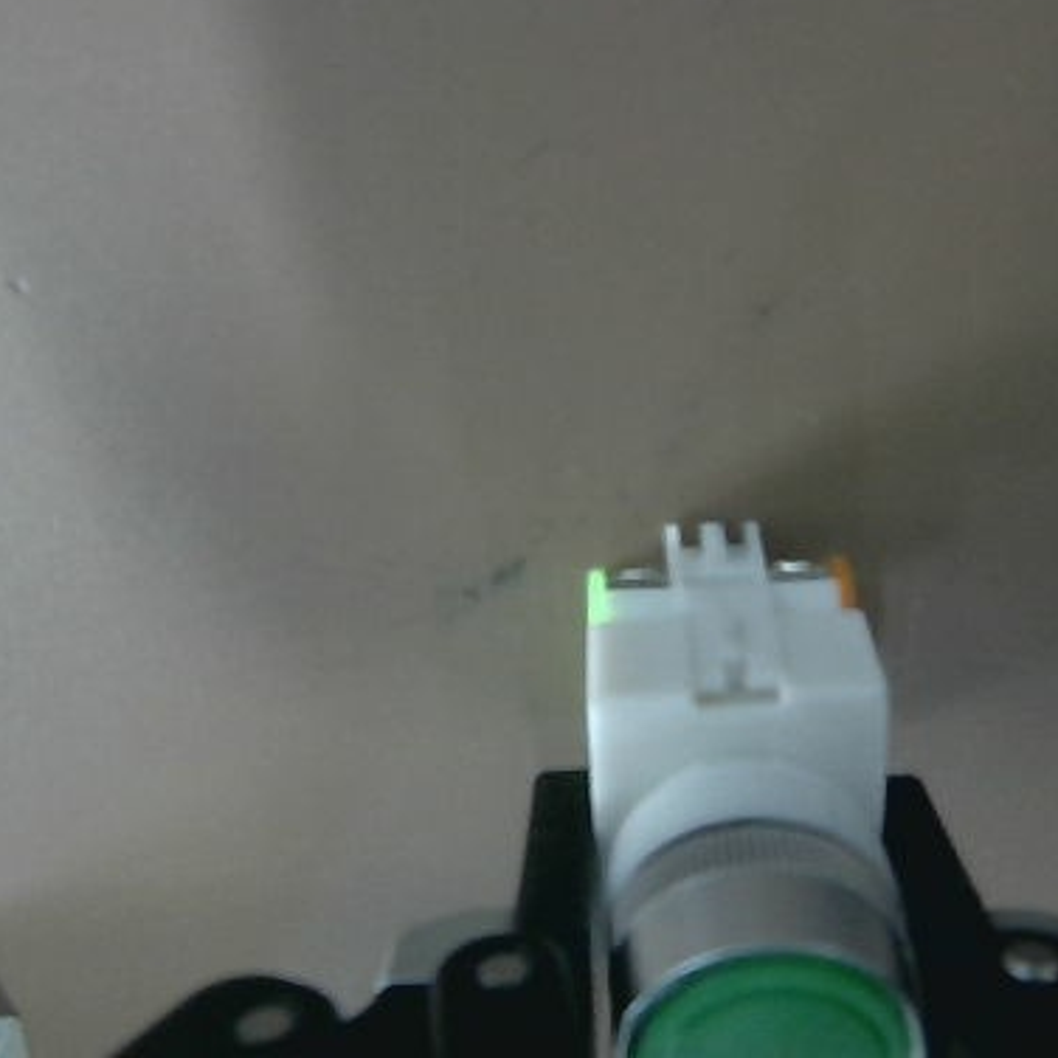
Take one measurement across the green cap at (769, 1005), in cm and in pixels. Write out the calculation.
Actual size ≈ 2.1 cm
Endpoints: (654, 1005), (901, 1005)
Size in pixels = 901 - 654 = 247 px
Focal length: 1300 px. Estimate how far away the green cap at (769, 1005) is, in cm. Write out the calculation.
Depth = focal length · actual size / size in pixels = 1300 · 2.1 / 247 = 11.1 cm
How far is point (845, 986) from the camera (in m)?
0.109
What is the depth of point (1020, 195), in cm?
14.4
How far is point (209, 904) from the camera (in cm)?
17.9
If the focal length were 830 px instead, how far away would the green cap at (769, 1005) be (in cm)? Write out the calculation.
Depth = focal length · actual size / size in pixels = 830 · 2.1 / 247 = 7.1 cm
